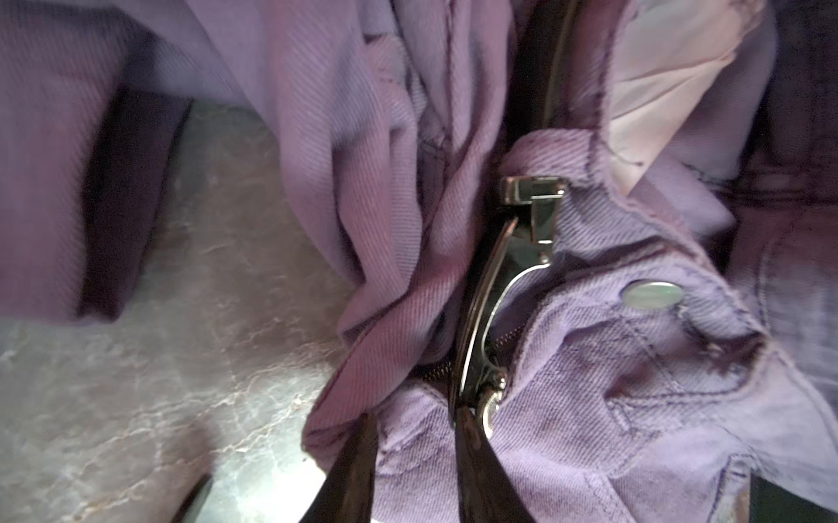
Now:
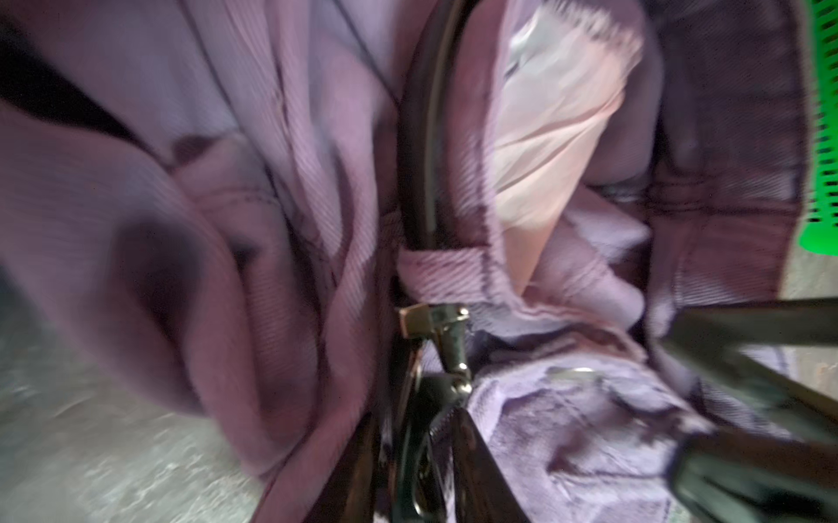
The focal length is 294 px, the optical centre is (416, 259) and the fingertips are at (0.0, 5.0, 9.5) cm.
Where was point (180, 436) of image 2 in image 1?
[287, 297]
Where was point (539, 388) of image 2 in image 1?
[608, 318]
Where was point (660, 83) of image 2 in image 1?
[771, 63]
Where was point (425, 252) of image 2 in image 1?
[540, 130]
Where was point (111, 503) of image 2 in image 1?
[229, 335]
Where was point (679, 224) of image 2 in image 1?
[772, 213]
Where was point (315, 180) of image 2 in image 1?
[463, 68]
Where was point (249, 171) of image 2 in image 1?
[399, 68]
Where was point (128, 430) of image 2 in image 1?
[251, 280]
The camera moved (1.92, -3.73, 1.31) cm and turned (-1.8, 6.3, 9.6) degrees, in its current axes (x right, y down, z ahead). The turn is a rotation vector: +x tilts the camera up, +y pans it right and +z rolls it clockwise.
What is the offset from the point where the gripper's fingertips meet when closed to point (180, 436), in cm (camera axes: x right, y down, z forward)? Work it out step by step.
Match in image 1: (287, 297)
Lens distortion: small
With the camera's turn undone = (287, 297) rotated by (1.8, -6.3, -9.6) degrees = (255, 314)
Shift in y = 314 - 436 = -122 px
Pixels from centre = 314 - 259 = 55 px
Depth = (focal length * move down - pixels from centre * move ahead) / shift = (294 * (-3.73) - 55 * 1.31) / (-122) = (-1096.62 - 72.05) / (-122) = -1168.67 / (-122) = 9.6 cm
Right of the camera ≈ -7.7 cm
Down from the camera ≈ 5.5 cm
Offset = (right, down, depth) - fingertips = (-7.7, 5.5, 9.6) - (0.0, 5.0, 9.5) = (-7.7, 0.5, 0.1) cm
Is that point where the fingertips would close? no
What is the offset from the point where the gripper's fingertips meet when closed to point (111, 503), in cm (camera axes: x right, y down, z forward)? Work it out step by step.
Match in image 1: (229, 335)
Lens distortion: small
With the camera's turn undone = (229, 335) rotated by (1.8, -6.3, -9.6) degrees = (198, 366)
Shift in y = 366 - 503 = -137 px
Pixels from centre = 366 - 259 = 107 px
Depth = (focal length * move down - pixels from centre * move ahead) / shift = (294 * (-3.73) - 107 * 1.31) / (-137) = (-1096.62 - 140.17) / (-137) = -1236.79 / (-137) = 9.0 cm
Right of the camera ≈ -9.4 cm
Down from the camera ≈ 7.1 cm
Offset = (right, down, depth) - fingertips = (-9.4, 7.1, 9.0) - (0.0, 5.0, 9.5) = (-9.4, 2.1, -0.5) cm
Is that point where the fingertips would close? no
